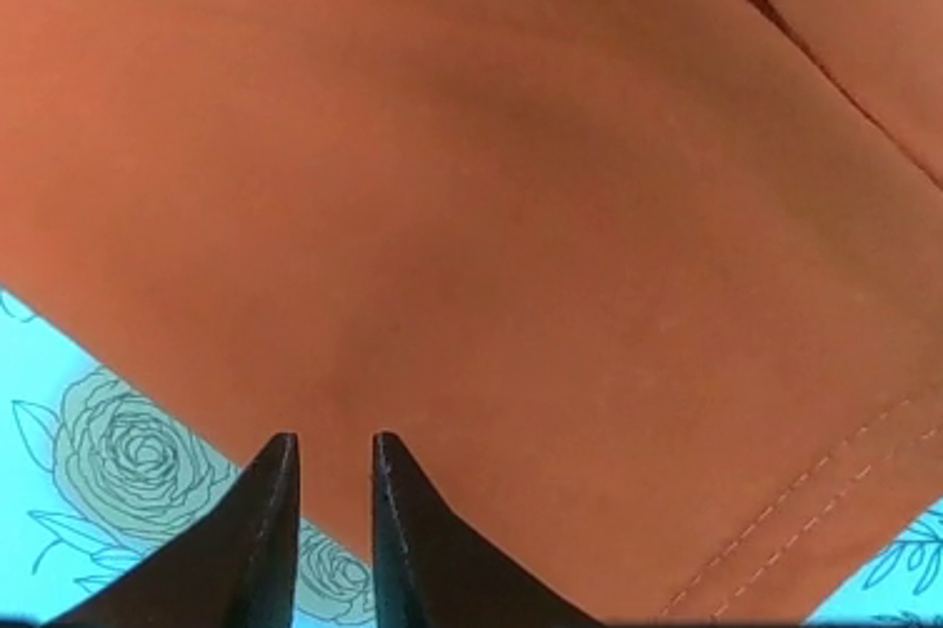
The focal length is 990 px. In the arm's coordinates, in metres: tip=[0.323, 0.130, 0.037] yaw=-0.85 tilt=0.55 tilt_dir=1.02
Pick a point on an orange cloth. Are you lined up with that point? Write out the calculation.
Orange cloth: at (599, 103)
Where the gripper would land: (354, 401)
Gap right in the image ≈ 0.036 m
Gap up in the image ≈ 0.051 m
Image right, in the arm's axes = (cos(yaw), sin(yaw)) = (cos(-0.85), sin(-0.85)) = (0.660, -0.751)
Image up, in the arm's axes = (-sin(yaw), cos(yaw)) = (0.751, 0.660)
Move = gap right × image right + gap up × image up = 0.036 × (0.660, -0.751) + 0.051 × (0.751, 0.660) = (0.062, 0.007) m
Target = tip + move = (0.323, 0.130) + (0.062, 0.007) = (0.385, 0.137) m
Length of the move = √(0.062² + 0.007²) = 0.062 m
Lined up (within 0.02 m)? 0.062 ≥ 0.02, so no
